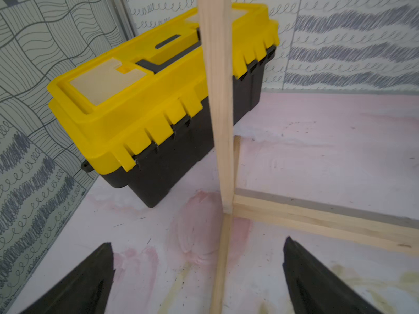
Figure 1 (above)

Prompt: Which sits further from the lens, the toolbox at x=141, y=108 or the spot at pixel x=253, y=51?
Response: The spot at pixel x=253, y=51

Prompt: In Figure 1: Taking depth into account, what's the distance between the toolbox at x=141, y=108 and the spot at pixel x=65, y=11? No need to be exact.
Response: About 0.30m

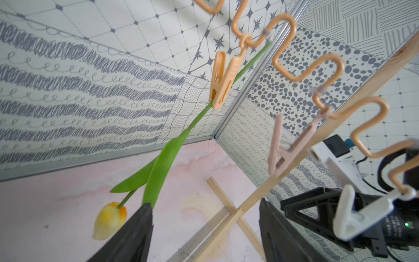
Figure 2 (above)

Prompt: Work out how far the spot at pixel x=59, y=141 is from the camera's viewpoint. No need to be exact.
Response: About 0.32m

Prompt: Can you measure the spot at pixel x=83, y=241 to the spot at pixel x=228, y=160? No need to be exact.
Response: About 0.56m

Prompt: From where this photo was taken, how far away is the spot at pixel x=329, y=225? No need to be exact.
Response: About 0.21m

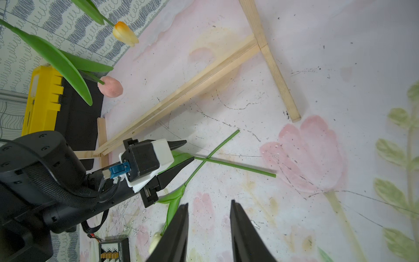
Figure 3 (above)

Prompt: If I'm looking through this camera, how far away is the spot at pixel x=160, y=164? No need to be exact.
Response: About 0.17m

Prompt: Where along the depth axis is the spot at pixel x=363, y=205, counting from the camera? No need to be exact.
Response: About 0.18m

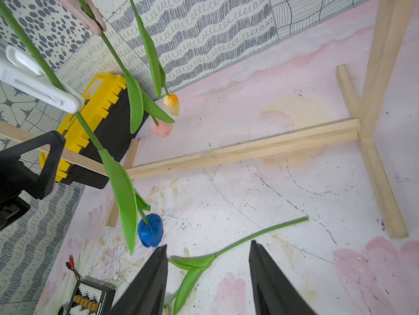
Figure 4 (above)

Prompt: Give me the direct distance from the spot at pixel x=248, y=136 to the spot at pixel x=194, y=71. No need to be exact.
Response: About 0.35m

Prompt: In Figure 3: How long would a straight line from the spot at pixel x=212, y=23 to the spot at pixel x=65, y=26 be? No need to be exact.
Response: About 0.47m

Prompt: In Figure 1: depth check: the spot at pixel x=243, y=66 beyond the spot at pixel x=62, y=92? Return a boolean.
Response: True

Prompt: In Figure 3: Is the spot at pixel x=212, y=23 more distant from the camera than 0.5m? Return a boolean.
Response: False

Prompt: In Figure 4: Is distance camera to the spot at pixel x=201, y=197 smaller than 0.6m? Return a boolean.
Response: True

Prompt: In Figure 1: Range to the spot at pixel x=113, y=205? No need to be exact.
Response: About 0.30m

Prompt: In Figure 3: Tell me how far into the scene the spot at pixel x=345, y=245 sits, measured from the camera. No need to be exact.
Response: About 0.18m

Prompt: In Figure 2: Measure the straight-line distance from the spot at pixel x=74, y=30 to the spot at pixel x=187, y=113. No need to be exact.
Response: About 0.37m

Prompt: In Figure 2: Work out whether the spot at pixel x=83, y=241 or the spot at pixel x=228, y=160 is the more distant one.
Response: The spot at pixel x=228, y=160

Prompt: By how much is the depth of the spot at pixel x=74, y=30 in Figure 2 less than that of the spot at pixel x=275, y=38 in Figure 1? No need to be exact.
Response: 0.07m

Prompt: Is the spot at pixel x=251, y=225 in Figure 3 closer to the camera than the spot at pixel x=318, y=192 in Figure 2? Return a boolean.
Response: True

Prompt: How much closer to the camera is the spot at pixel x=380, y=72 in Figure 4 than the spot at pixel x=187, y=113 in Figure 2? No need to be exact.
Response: 0.39m

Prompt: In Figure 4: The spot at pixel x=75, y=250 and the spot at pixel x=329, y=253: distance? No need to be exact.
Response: About 0.68m

